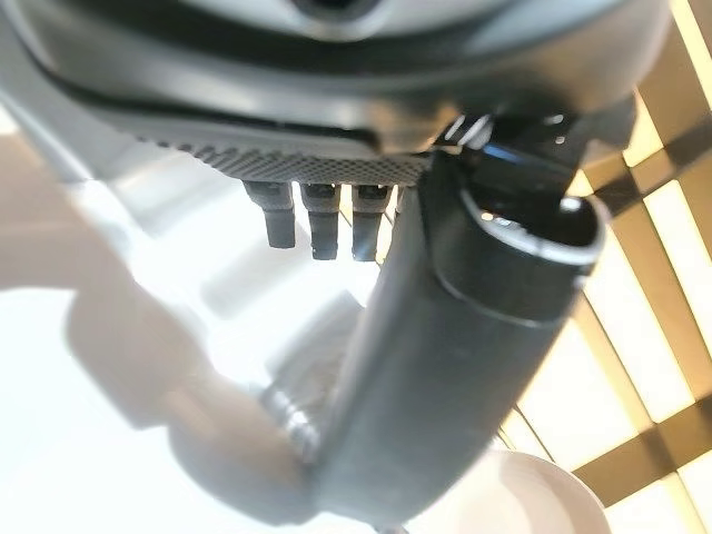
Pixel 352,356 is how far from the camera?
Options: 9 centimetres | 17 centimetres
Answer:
9 centimetres
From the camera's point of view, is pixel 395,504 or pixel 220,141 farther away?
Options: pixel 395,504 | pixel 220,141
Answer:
pixel 395,504
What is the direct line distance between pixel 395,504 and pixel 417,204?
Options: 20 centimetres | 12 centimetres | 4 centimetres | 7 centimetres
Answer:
12 centimetres
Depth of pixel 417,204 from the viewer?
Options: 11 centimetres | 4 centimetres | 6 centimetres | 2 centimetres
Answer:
6 centimetres
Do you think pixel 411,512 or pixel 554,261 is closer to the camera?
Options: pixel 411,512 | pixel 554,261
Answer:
pixel 554,261
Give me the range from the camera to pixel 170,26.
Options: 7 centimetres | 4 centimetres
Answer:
4 centimetres
